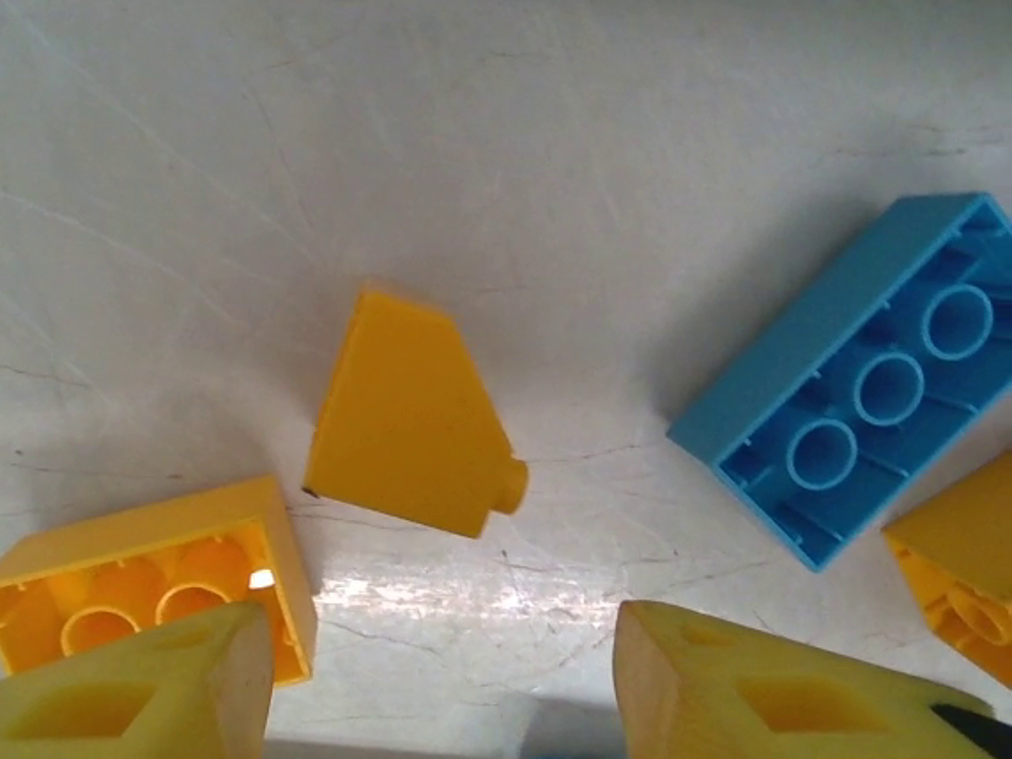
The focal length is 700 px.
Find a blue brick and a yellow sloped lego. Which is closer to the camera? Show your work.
Blue brick: pixel (862, 402), depth ~ 12.4 cm
Yellow sloped lego: pixel (413, 414), depth ~ 10.2 cm
Compare the depths: 10.2 < 12.4
Closer to the camera: yellow sloped lego
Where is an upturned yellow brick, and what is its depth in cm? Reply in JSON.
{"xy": [147, 577], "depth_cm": 11.5}
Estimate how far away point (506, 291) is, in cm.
13.1
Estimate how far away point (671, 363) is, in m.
0.14
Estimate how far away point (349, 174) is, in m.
0.12
